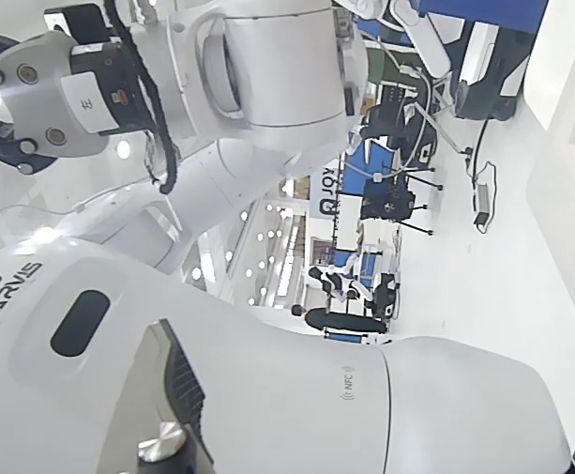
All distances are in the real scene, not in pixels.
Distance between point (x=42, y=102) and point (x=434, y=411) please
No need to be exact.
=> approx 39 centimetres
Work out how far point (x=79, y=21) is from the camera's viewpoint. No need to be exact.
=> 34 centimetres.
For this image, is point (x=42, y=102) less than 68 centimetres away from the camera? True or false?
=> True.
